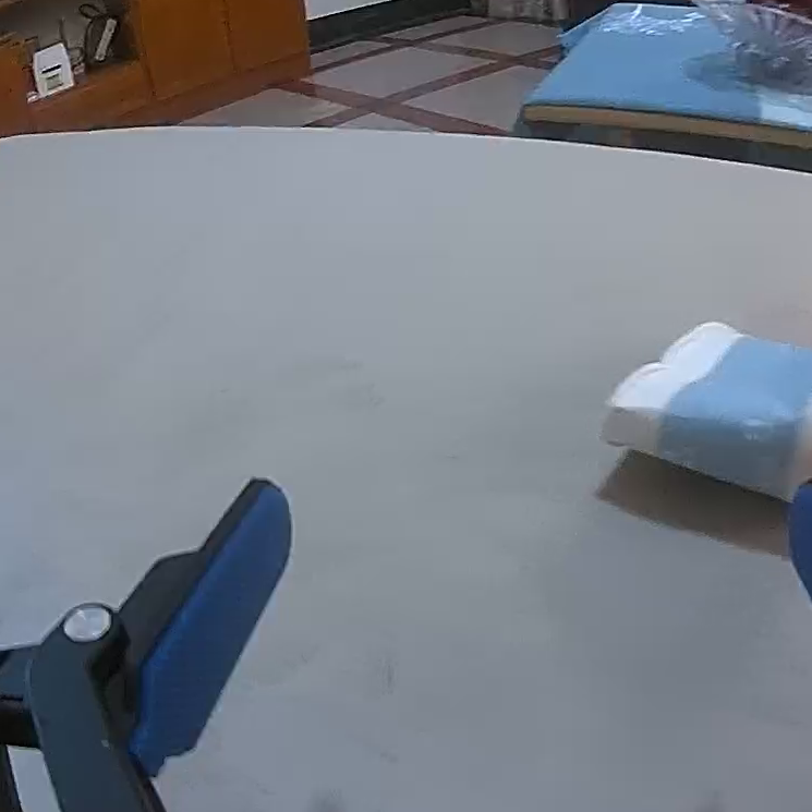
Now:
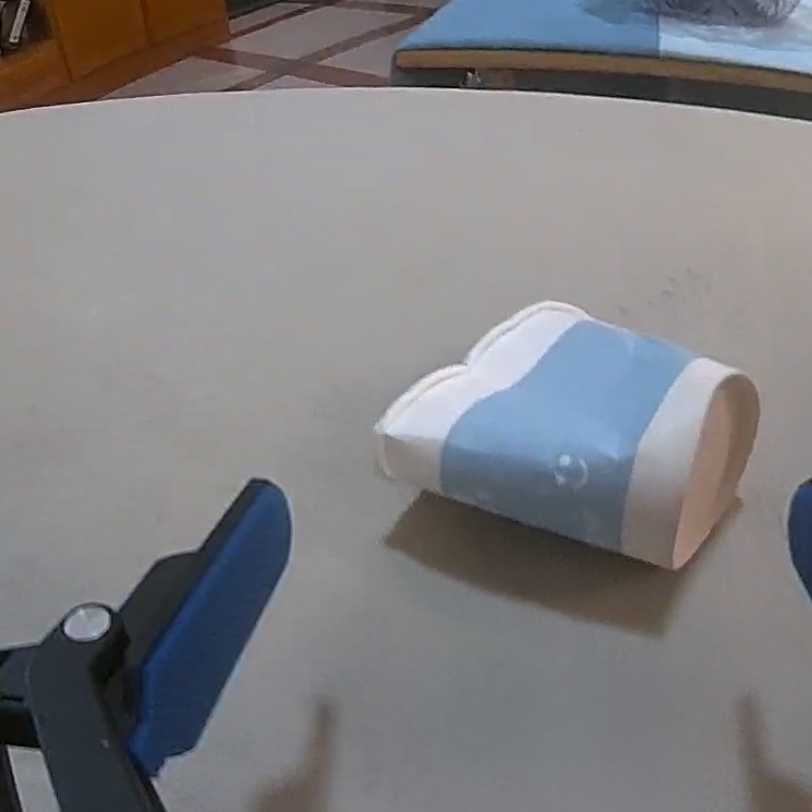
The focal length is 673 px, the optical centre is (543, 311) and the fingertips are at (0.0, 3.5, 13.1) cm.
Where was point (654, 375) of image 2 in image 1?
[804, 372]
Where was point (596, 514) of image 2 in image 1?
[773, 462]
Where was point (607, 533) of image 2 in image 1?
[776, 480]
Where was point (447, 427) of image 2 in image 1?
[663, 403]
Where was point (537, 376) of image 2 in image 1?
[718, 372]
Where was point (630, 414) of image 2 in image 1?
[794, 394]
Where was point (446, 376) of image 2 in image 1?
[650, 370]
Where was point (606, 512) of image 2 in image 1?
[780, 460]
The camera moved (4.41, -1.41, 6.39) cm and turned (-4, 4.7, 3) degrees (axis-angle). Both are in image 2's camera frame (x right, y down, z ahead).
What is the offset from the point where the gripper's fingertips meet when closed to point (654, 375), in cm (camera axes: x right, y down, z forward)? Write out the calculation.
Match in image 1: (804, 372)
Lens distortion: too large to triangulate
Depth by eye ≈ 15.3 cm
Right of the camera = (x - centre x) × depth / focal length = (654 - 543) × 15.3 / 673 = 2.5 cm
Down from the camera = (y - centre y) × depth / focal length = (375 - 311) × 15.3 / 673 = 1.5 cm
Offset = (right, down, depth) - fingertips = (2.5, 1.5, 15.3) - (0.0, 3.5, 13.1) = (2.5, -2.0, 2.2) cm
Is that point where the fingertips would close? no
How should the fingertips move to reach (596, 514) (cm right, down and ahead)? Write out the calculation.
Match in image 1: (773, 462)
Lens distortion: too large to triangulate
Depth by eye ≈ 13.9 cm
Right of the camera ≈ 1.1 cm
Down from the camera ≈ 4.4 cm
Offset = (right, down, depth) - fingertips = (1.1, 4.4, 13.9) - (0.0, 3.5, 13.1) = (1.1, 0.9, 0.8) cm
Is that point where the fingertips would close? maybe
